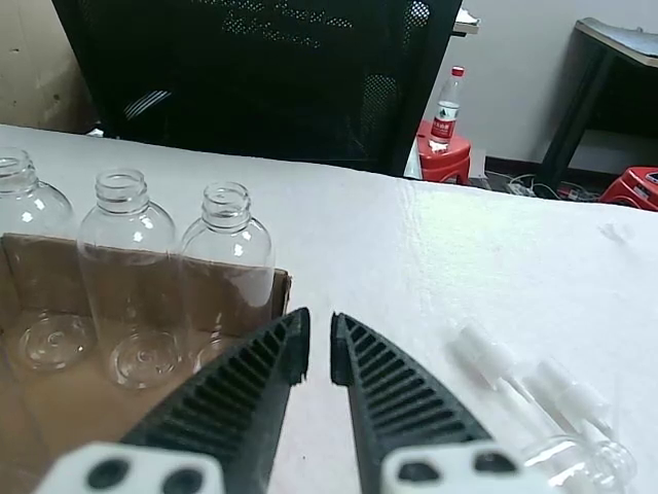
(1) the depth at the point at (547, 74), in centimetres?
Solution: Approx. 160.7 cm.
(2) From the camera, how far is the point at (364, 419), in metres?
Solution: Approx. 0.091 m.
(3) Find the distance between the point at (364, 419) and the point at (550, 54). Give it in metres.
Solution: Approx. 1.780 m.
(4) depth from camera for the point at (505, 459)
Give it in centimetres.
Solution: Approx. 7.6 cm.
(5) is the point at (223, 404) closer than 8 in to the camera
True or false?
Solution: True.
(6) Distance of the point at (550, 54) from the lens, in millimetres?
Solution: Approx. 1564 mm.
